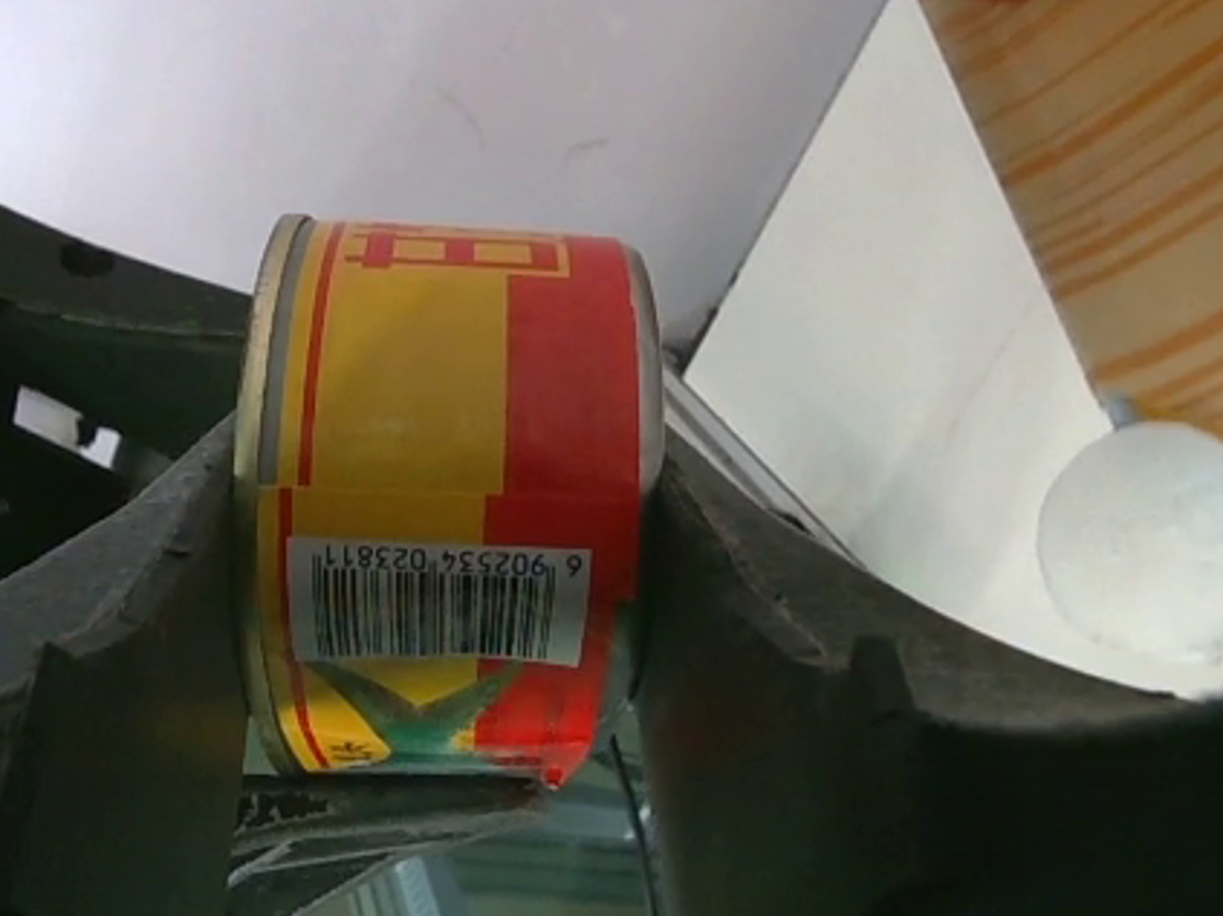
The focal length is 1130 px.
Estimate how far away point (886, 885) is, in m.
0.06
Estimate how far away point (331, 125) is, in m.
0.74
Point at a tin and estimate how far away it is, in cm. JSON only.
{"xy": [449, 434], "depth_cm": 11.5}
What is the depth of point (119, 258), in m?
0.20
